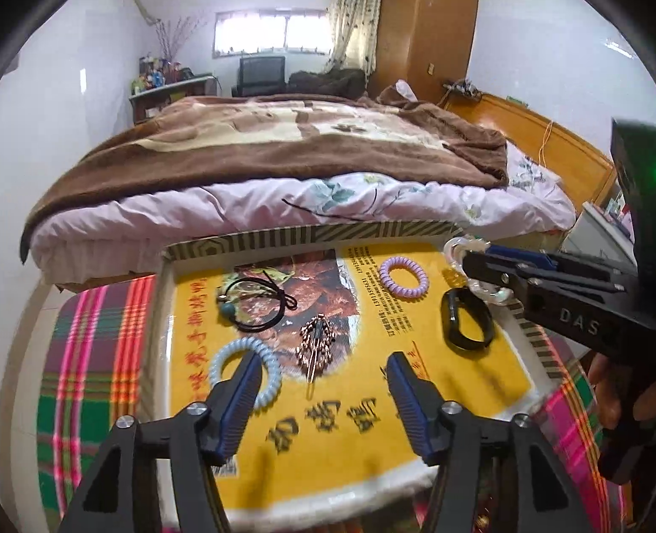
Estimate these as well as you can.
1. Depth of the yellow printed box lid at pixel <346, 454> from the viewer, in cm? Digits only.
13.4
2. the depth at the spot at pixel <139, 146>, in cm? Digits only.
52.3
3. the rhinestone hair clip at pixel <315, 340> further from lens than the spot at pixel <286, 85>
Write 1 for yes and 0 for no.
0
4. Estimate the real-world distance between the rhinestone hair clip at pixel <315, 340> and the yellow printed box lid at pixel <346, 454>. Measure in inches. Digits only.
3.5
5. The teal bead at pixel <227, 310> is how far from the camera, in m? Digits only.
0.196
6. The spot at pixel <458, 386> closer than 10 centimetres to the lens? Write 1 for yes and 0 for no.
0
